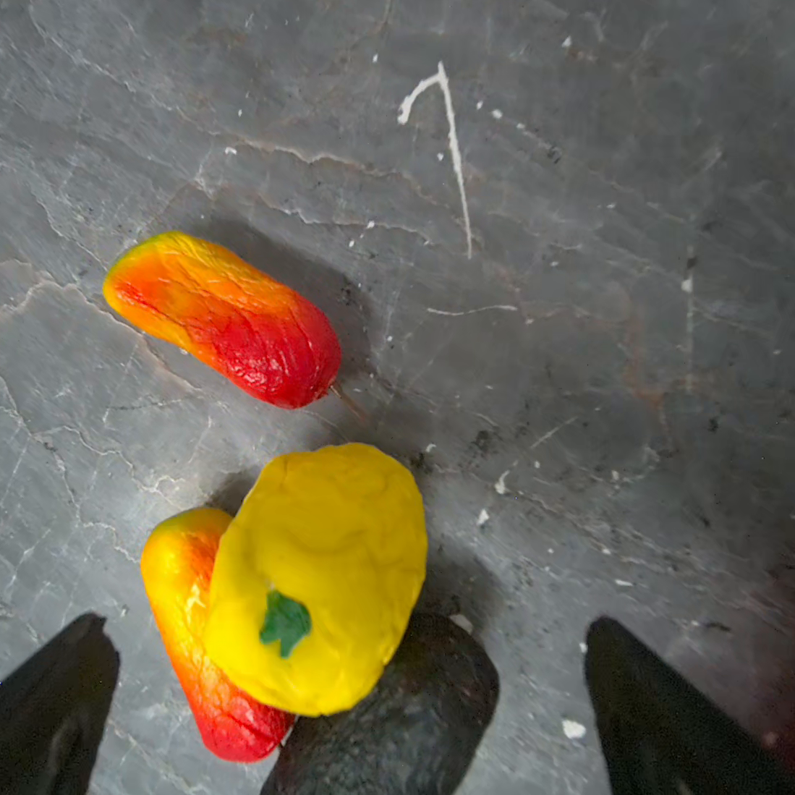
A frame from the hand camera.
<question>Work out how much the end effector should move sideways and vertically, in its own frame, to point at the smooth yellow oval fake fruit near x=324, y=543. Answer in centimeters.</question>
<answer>Move 0.8 centimeters left and 2.0 centimeters down.</answer>
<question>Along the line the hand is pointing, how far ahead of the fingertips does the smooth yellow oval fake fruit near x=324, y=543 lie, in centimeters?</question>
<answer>4.1 centimeters from the fingertips.</answer>
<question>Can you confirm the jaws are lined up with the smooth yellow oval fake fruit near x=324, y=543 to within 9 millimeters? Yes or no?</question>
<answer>No</answer>
